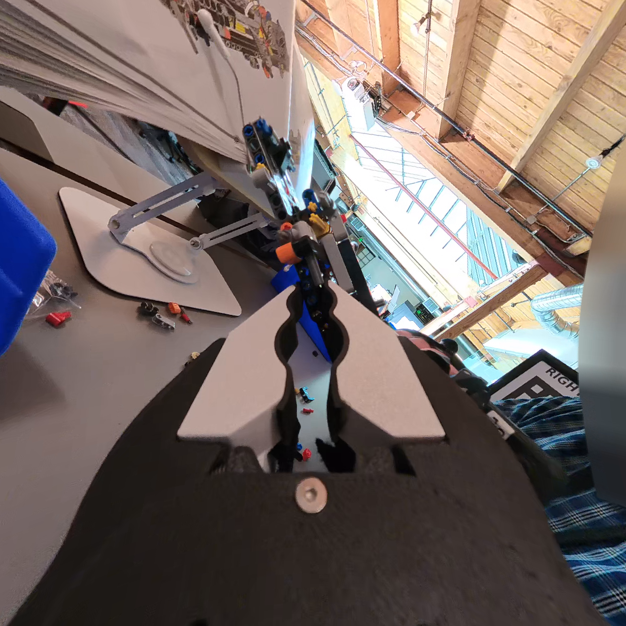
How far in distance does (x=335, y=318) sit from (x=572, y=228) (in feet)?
15.647

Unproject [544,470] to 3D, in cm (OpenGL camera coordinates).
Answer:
(19.5, -13.3, -22.1)

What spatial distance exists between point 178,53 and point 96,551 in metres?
0.247

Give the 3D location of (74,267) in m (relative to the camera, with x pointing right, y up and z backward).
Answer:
(-0.219, 0.042, -0.241)

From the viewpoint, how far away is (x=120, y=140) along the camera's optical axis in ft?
8.592

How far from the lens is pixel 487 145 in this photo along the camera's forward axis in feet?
12.140

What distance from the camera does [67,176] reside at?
328 mm

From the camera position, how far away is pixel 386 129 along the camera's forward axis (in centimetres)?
447.1

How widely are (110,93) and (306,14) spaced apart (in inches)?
271.27

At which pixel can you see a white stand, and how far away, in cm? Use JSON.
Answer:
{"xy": [152, 257], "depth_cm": 33.4}

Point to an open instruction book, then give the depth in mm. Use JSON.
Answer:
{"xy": [135, 51], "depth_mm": 148}

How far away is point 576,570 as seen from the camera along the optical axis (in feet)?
0.709

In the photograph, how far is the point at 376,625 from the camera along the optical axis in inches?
1.42

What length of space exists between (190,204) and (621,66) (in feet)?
11.283

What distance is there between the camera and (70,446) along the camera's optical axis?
15.5 centimetres

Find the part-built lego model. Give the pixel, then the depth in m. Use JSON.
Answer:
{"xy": [306, 245], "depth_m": 0.120}

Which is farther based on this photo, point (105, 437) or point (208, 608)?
point (105, 437)

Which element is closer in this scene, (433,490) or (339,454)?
(433,490)

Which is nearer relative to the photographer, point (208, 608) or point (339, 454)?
point (208, 608)

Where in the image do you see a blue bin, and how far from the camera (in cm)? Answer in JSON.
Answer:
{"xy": [20, 264], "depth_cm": 11.0}

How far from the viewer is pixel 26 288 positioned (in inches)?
4.43
